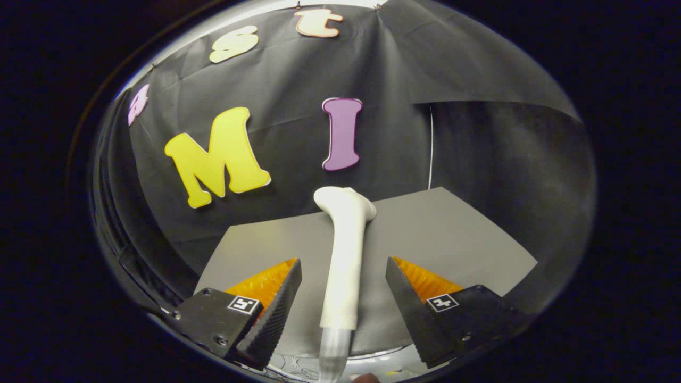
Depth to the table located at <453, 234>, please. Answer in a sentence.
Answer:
From the viewpoint of this photo, the table located at <453, 234> is 8.3 inches away.
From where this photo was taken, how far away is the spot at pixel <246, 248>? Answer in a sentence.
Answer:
The spot at pixel <246, 248> has a depth from the camera of 9.7 inches.
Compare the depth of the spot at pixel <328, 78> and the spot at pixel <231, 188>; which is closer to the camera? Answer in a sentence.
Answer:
For the spot at pixel <328, 78> versus the spot at pixel <231, 188>, closer to the camera is the spot at pixel <328, 78>.
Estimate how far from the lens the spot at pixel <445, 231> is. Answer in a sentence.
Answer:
The spot at pixel <445, 231> is at a depth of 8.7 inches.
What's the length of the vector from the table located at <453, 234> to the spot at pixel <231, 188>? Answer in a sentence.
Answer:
The spot at pixel <231, 188> lies at a distance from the table located at <453, 234> of about 24.9 inches.
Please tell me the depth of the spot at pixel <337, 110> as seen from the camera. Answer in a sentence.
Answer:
Relative to the camera, the spot at pixel <337, 110> sits at a depth of 19.4 inches.
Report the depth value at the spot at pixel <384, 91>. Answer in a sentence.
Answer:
The spot at pixel <384, 91> sits 18.2 inches from the camera.
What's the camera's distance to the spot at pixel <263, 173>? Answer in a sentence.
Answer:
Judging by eye, the spot at pixel <263, 173> is 20.8 inches from the camera.
